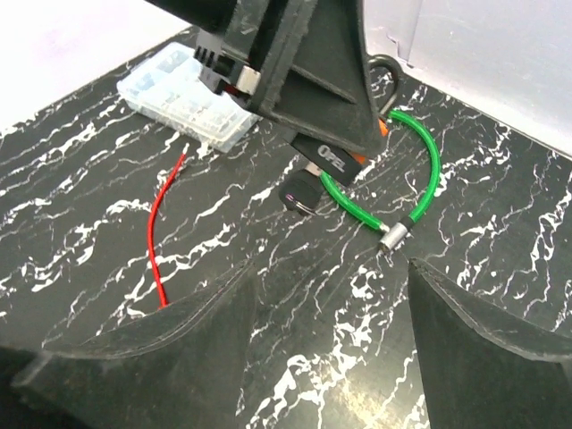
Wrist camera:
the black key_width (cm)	2.4
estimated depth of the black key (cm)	22.3
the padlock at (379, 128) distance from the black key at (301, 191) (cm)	5.6
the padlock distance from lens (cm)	21.0
